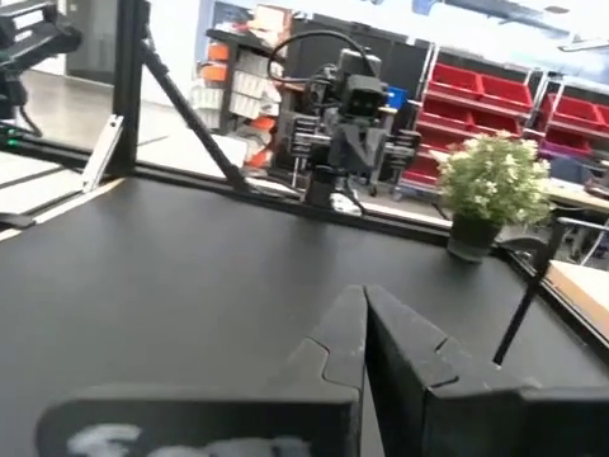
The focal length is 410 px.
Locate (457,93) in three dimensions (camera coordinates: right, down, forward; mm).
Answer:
(1641, -1448, 4327)

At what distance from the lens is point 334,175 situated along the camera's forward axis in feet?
2.45

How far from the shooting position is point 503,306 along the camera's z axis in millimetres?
559

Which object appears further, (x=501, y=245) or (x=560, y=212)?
(x=560, y=212)

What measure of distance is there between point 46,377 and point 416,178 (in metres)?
4.70

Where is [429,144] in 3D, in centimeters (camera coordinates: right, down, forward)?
(140.6, -94.6, 455.5)

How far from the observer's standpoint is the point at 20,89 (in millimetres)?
733

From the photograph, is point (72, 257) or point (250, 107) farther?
point (250, 107)

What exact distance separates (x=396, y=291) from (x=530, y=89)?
485.7 cm

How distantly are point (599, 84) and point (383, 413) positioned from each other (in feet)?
18.41

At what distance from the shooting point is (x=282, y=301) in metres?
0.46

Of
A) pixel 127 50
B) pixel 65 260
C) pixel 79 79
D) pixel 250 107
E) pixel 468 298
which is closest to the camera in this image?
pixel 65 260

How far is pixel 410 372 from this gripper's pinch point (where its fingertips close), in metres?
0.04

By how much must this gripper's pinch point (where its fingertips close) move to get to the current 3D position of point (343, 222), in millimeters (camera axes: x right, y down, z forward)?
(56, -29, 644)

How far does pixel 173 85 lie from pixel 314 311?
475mm

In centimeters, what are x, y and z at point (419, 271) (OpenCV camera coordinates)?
(17.6, 6.5, 62.0)

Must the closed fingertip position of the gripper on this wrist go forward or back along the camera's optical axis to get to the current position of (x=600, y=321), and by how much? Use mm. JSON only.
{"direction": "forward", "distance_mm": 131}

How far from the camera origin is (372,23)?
14.229 ft

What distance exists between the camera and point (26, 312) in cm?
36.1

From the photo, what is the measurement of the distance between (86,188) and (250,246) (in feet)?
0.97

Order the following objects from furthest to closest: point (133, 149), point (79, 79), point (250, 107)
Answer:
point (79, 79) → point (250, 107) → point (133, 149)

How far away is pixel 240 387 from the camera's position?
32.7cm

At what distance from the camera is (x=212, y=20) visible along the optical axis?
13.270 ft

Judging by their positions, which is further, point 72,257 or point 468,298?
point 468,298

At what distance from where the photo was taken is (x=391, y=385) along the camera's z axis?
0.250ft

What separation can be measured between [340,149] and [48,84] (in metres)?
4.39

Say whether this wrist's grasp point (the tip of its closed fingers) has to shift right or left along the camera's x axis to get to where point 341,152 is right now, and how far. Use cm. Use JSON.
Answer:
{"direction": "right", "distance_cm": 3.6}
